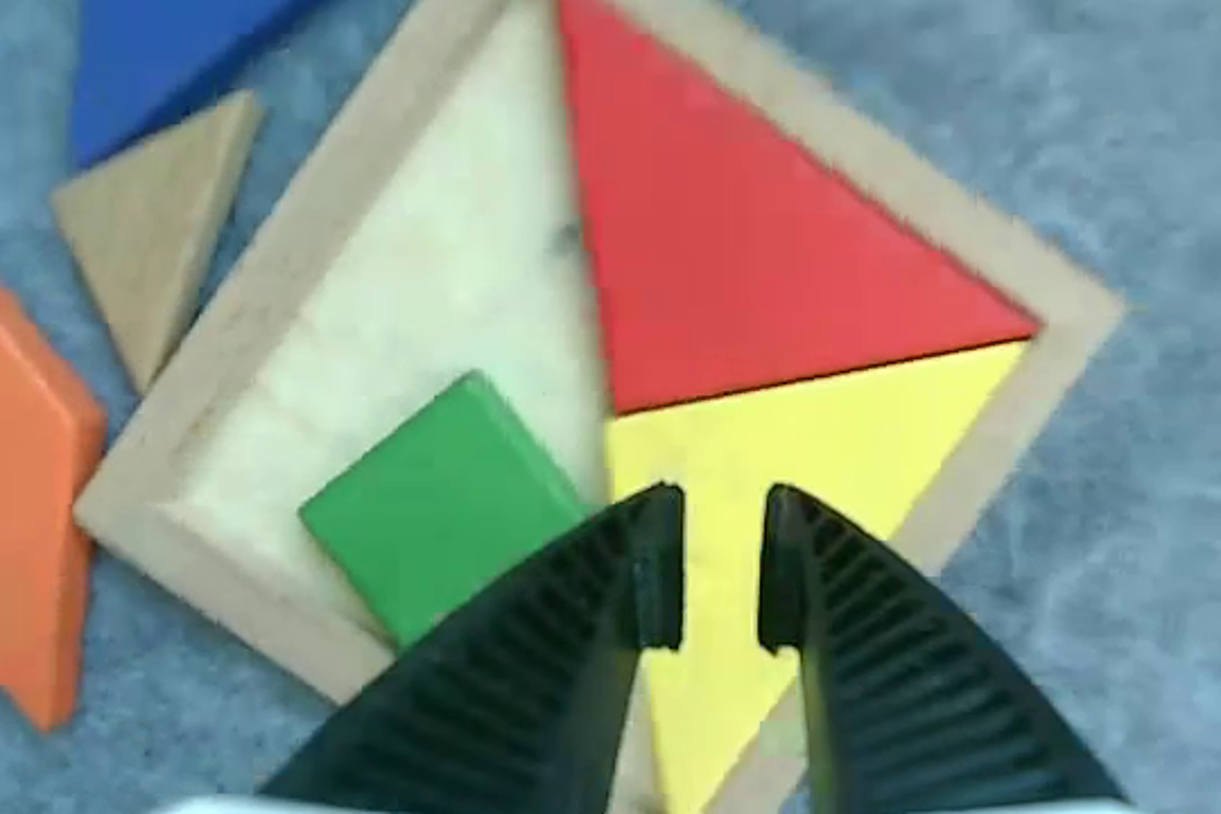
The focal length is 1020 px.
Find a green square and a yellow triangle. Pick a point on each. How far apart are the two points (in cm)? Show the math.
Green square: at (460, 494), depth ~ 15.8 cm
Yellow triangle: at (862, 437), depth ~ 16.0 cm
Difference across the image ~ 6.3 cm
Depth difference = 16.0 - 15.8 = 0.2 cm
Straight-line distance = sqrt(difference across the image**2 + depth difference**2) = sqrt(6.3**2 + 0.2**2) = 6.3 cm
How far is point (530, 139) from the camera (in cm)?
16.5
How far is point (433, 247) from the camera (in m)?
0.165
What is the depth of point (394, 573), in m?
0.158
